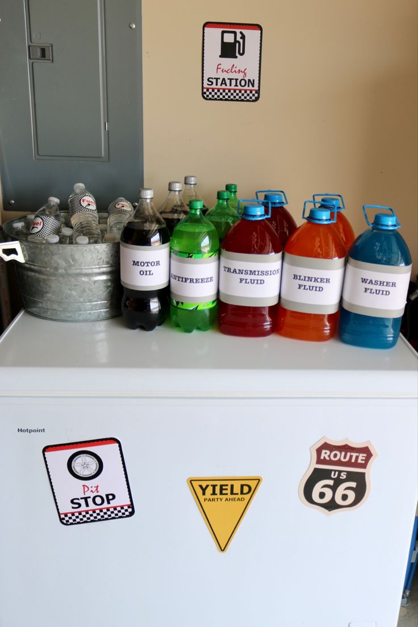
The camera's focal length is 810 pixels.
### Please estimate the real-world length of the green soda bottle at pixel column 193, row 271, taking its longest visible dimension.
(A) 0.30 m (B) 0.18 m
A

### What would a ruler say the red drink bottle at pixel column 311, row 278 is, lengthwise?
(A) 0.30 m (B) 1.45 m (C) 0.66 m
A

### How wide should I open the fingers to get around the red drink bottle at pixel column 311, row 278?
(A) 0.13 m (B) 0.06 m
A

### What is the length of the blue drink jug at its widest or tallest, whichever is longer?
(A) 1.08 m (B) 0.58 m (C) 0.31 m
C

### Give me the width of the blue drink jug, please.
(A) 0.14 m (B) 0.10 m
A

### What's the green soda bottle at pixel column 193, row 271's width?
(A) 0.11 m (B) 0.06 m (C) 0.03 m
A

